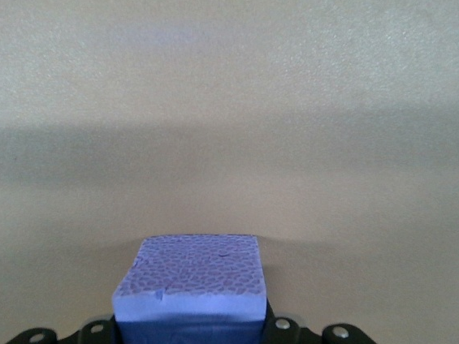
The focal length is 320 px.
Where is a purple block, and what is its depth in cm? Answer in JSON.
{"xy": [189, 302], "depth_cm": 11.3}
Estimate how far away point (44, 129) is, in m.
0.158
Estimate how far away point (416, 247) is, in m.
0.168
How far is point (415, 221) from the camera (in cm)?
16.5
